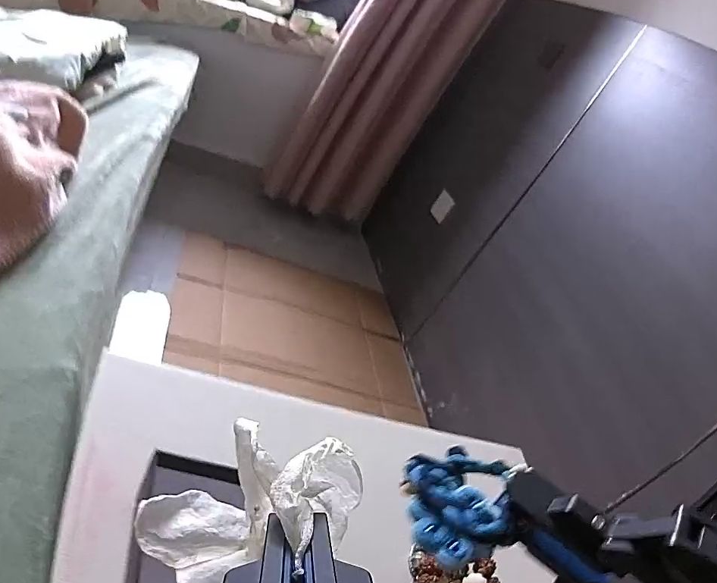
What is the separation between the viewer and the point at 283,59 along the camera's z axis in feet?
4.797

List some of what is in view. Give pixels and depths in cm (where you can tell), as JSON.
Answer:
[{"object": "blue knotted cord bracelet", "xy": [449, 505]}, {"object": "floor", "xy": [275, 319], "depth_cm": 118.1}, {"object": "crumpled white paper", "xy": [260, 509]}, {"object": "white table", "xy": [176, 425], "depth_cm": 29.1}]

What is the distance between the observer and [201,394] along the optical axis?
0.324 metres

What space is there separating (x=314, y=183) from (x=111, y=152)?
110.8 cm

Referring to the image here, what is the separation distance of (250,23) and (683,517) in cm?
164.2

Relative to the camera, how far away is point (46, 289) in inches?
12.73

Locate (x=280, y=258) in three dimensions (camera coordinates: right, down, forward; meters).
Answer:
(-0.238, -0.103, 1.429)

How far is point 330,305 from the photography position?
4.474 feet

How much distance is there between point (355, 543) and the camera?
292 mm

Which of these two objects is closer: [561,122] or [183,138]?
[561,122]

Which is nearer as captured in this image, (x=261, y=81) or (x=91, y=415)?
(x=91, y=415)

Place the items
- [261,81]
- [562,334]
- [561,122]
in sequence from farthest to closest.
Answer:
[261,81] > [561,122] > [562,334]

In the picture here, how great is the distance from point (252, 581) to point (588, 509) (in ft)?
0.421

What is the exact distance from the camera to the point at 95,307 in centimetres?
35.6

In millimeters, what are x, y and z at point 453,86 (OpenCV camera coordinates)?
(361, -765, 1583)

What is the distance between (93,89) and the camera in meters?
0.656

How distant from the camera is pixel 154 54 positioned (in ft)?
3.643

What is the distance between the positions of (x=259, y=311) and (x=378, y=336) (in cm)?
37.1
